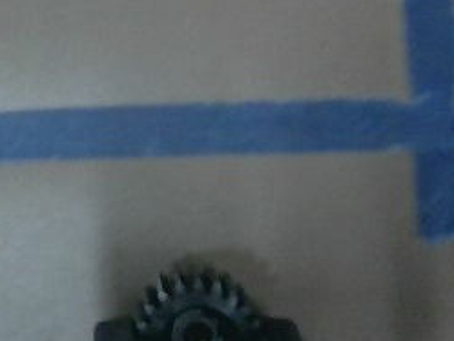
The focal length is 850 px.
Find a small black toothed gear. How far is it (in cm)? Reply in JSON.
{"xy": [197, 329], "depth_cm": 15.5}
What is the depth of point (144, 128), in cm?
16.5
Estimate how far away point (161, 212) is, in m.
0.166
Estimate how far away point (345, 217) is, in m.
0.161
